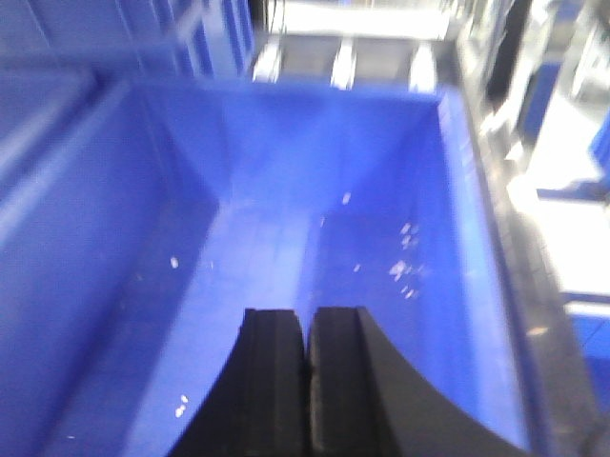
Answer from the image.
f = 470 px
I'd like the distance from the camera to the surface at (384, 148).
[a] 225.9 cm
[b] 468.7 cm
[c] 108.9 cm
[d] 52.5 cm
d
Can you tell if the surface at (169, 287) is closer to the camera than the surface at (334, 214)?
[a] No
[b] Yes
b
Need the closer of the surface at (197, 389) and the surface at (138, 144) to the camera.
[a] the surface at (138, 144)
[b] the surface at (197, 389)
b
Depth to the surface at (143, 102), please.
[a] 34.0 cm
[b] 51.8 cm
b
